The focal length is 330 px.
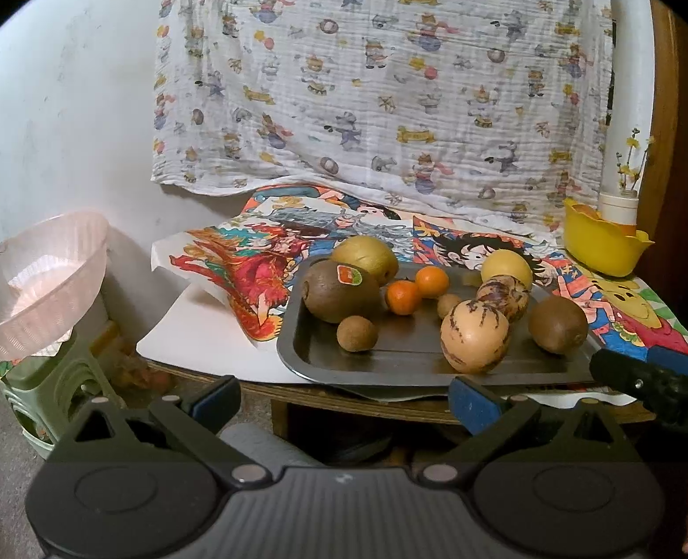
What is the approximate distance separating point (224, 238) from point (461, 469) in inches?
14.85

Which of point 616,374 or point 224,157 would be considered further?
point 224,157

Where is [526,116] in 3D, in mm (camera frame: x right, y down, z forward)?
(351, -323, 503)

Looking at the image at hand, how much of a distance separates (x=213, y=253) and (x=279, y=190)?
314 millimetres

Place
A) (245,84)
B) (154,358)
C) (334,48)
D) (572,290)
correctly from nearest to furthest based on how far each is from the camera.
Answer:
(154,358) → (572,290) → (334,48) → (245,84)

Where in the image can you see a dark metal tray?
(324,368)

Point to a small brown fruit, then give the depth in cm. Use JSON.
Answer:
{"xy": [357, 333], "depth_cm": 22.8}

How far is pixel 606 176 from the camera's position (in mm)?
525

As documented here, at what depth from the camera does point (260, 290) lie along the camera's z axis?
308mm

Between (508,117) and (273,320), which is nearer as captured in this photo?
(273,320)

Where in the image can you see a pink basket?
(47, 276)

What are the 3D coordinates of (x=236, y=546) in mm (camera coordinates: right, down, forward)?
(-16, 39, 34)

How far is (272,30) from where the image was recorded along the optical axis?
1.618ft

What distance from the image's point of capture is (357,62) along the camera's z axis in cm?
50.7

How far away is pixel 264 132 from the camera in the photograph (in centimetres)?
59.4

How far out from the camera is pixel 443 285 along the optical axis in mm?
317

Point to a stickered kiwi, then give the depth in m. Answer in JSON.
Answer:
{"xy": [337, 291], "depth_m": 0.248}

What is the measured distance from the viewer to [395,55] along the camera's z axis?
0.49 meters

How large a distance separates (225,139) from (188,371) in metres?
0.54

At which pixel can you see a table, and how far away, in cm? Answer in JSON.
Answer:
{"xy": [386, 406], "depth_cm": 20.9}

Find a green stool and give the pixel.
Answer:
[42, 390]

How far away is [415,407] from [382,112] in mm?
519

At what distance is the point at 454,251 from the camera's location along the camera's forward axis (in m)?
0.47
